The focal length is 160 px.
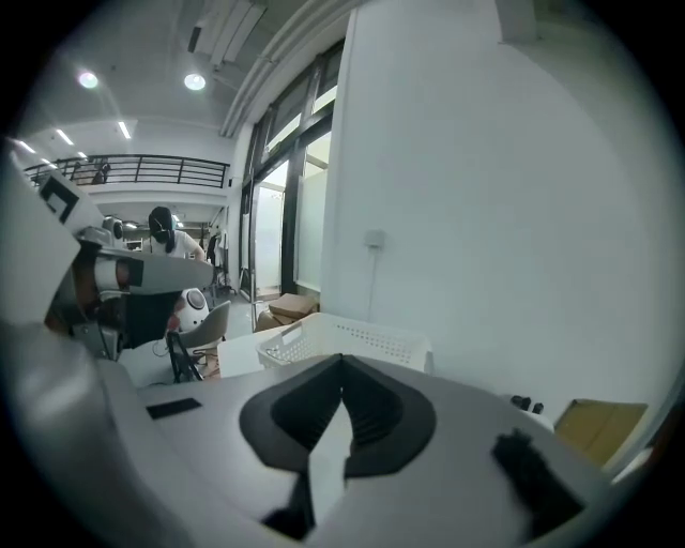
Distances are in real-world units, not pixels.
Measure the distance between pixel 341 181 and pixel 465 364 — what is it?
1.150 m

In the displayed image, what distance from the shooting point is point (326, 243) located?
102.0 centimetres

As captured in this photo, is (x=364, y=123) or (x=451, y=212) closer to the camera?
(x=451, y=212)

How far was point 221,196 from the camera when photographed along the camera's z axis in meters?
3.825

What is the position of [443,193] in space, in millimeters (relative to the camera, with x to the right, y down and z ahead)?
(406, -326, 556)

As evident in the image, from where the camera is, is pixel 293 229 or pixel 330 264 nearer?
pixel 330 264

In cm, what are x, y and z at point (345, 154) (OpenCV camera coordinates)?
(0.7, -75.2, 88.8)

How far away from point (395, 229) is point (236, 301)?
3.812 m

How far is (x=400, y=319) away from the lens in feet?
2.372

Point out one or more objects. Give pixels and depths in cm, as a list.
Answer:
- container [343,337]: 50.1 cm

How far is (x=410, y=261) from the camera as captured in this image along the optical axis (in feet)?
2.232

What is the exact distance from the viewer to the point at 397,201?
698 mm

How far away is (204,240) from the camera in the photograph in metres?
3.750

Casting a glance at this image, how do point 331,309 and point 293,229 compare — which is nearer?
point 331,309

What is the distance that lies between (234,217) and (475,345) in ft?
15.900

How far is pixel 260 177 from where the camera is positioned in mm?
2796

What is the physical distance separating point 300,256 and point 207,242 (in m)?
3.884

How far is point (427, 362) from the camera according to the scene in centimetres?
30.1
